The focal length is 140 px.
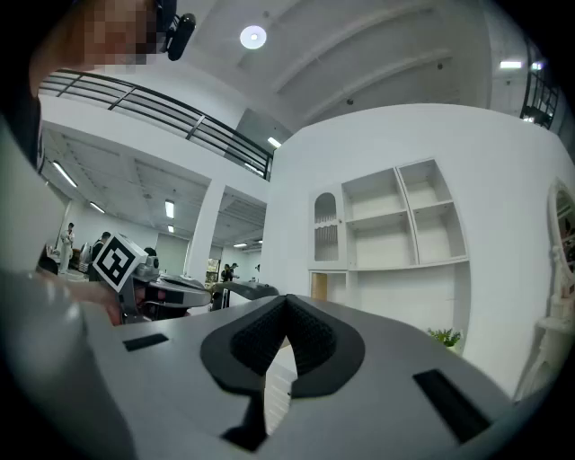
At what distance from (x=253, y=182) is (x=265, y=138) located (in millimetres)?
3031

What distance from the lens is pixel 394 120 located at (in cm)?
100.1

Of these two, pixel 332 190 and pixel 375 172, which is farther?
pixel 332 190

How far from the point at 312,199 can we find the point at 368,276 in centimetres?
77.2

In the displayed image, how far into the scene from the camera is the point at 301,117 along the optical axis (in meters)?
3.63

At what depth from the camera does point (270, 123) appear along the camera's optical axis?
3621mm

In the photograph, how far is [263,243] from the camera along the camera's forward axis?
2090 mm

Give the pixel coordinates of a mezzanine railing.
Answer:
[162, 106]

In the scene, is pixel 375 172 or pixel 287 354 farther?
pixel 375 172

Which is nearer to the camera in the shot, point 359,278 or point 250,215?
point 359,278

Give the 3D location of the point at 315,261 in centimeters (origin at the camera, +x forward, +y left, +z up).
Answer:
(95.1, -20.2, -23.7)

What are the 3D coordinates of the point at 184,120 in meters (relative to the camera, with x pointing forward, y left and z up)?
(1.591, 1.725, 1.814)

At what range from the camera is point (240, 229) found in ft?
14.63

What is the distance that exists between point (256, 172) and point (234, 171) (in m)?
0.71

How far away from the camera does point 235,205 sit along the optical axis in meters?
2.86

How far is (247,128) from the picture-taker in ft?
12.26

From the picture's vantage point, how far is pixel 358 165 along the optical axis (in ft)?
4.08

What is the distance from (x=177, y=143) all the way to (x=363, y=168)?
2.37 m
